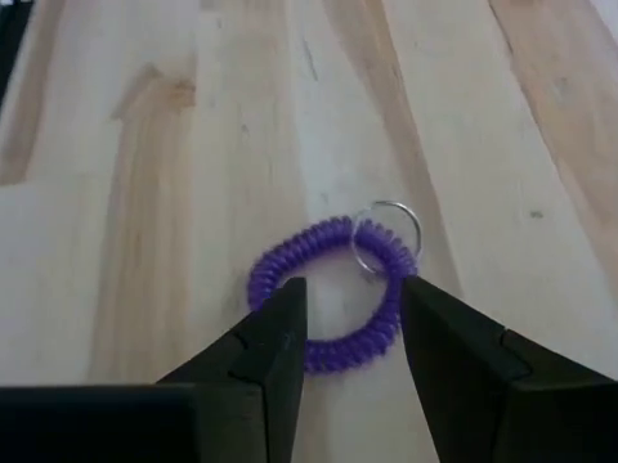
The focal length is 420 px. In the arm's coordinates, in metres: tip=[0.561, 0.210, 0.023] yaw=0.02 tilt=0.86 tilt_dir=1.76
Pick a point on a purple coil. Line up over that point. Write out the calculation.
Purple coil: pixel (322, 293)
Spot straight below the gripper: (371, 325)
Gap right in the image ≈ -0.016 m
Gap up in the image ≈ 0.012 m
Image right, in the arm's axes = (cos(yaw), sin(yaw)) = (cos(0.02), sin(0.02)) = (1.000, 0.020)
Image up, in the arm's axes = (-sin(yaw), cos(yaw)) = (-0.020, 1.000)
Move = gap right · image right + gap up · image up = -0.016 · (1.000, 0.020) + 0.012 · (-0.020, 1.000) = (-0.016, 0.012) m
Target = tip + move = (0.561, 0.210) + (-0.016, 0.012) = (0.545, 0.222) m
Length of the move = √((-0.016)² + 0.012²) = 0.02000 m
Lined up already (within 0.02 m)? 0.02000 ≥ 0.02, so no
